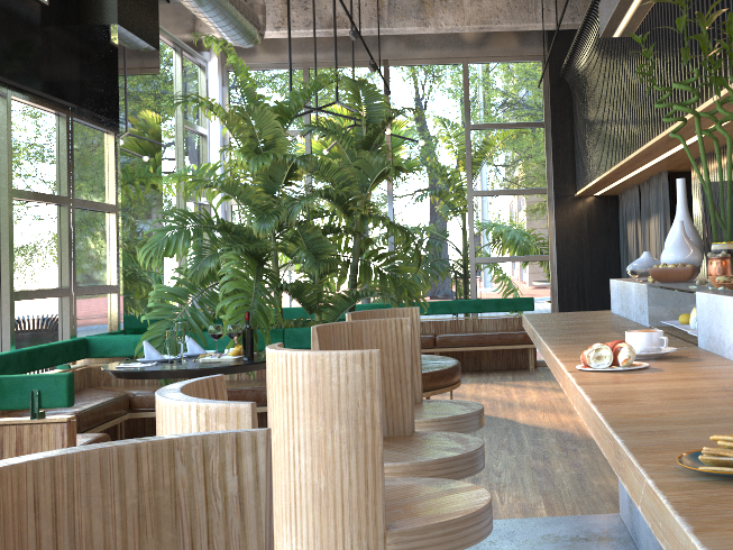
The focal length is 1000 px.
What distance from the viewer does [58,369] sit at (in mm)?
7752

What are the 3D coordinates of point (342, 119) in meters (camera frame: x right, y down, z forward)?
(-0.28, -1.89, 12.21)

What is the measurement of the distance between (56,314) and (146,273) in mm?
889

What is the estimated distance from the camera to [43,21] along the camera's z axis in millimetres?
7502

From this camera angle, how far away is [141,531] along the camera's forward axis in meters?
1.20

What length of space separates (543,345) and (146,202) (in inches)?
245

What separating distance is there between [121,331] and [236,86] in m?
5.02

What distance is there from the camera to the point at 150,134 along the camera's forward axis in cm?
887

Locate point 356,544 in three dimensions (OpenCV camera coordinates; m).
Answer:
(-0.02, 0.60, 2.30)

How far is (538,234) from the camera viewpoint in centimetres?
1196

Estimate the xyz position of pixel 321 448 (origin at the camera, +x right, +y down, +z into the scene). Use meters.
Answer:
(-0.10, 0.39, 2.32)

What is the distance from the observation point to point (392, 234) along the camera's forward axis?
8903 mm

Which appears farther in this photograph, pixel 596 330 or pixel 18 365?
pixel 18 365

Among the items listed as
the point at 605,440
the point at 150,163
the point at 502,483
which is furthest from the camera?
the point at 150,163

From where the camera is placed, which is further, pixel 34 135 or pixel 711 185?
pixel 34 135

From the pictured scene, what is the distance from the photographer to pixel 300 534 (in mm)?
2364

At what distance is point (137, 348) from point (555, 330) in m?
4.90

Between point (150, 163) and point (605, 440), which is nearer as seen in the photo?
point (605, 440)

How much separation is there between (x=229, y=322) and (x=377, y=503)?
5.35 metres

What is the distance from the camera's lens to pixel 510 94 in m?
12.0

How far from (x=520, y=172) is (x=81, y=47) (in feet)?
18.4

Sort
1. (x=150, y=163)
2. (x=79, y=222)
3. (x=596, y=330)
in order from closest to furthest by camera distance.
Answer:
(x=596, y=330), (x=79, y=222), (x=150, y=163)

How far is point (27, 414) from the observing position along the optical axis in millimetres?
6599
